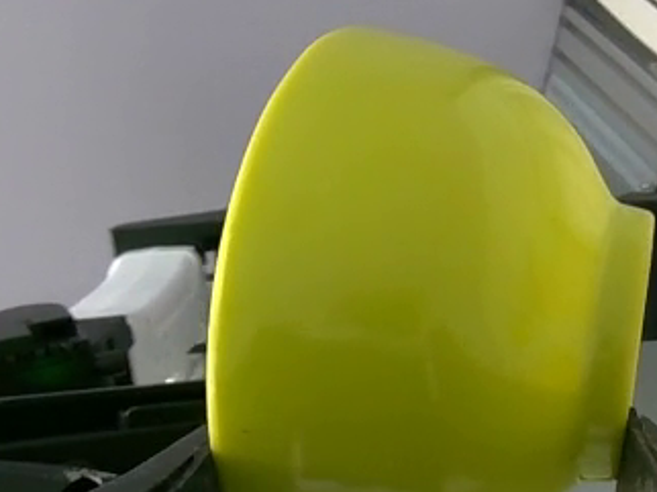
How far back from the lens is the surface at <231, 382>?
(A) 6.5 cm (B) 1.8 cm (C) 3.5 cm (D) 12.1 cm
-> D
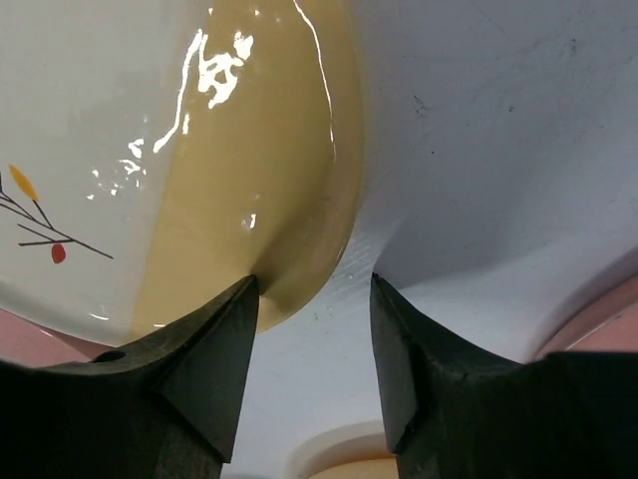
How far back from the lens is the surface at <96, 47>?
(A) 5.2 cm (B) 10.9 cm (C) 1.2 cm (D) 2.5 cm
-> B
